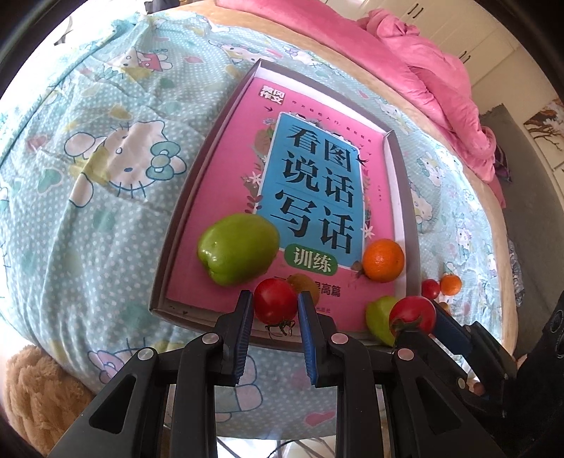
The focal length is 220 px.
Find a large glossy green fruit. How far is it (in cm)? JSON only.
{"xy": [239, 248], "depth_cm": 12.1}
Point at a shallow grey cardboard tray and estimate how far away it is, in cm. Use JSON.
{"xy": [183, 208], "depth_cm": 13.5}
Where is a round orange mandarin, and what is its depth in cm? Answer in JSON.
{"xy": [383, 260], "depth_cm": 17.2}
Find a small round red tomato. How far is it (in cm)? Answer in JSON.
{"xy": [275, 300], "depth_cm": 12.0}
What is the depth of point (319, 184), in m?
0.205
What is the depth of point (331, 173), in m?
0.217
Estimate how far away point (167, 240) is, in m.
0.115
